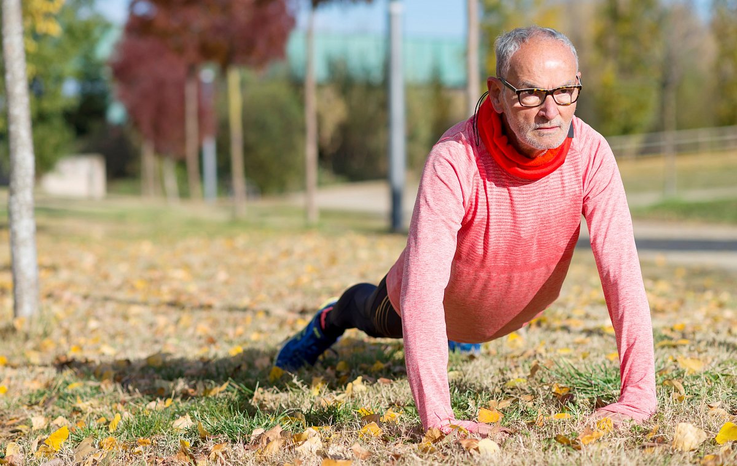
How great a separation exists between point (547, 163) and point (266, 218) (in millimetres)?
15545

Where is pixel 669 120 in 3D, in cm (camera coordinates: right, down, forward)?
(743, -279, 1902)

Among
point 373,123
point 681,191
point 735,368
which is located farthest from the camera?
point 373,123

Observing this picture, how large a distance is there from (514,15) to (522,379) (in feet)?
79.9

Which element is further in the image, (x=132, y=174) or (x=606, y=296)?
(x=132, y=174)

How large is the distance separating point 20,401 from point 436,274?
253cm

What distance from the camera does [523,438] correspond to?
8.43 feet

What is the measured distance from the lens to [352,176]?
36.2 m

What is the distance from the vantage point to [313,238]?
11734mm

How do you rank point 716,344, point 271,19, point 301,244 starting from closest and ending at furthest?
1. point 716,344
2. point 301,244
3. point 271,19

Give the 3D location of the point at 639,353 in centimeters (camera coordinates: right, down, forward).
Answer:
(92, 41, 262)

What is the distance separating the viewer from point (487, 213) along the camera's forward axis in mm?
2600

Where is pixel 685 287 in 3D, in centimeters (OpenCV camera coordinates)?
(298, 51, 723)

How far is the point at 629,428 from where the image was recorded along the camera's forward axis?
256 centimetres

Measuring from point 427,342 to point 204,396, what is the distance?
1.58 meters

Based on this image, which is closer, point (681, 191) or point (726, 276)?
point (726, 276)

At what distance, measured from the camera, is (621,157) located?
104ft

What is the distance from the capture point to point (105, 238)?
1258cm

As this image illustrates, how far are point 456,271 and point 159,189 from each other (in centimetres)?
3309

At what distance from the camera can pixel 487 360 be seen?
400 cm

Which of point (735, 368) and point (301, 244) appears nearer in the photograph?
point (735, 368)

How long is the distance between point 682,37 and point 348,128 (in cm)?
1873

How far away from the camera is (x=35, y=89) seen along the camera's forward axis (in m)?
25.4
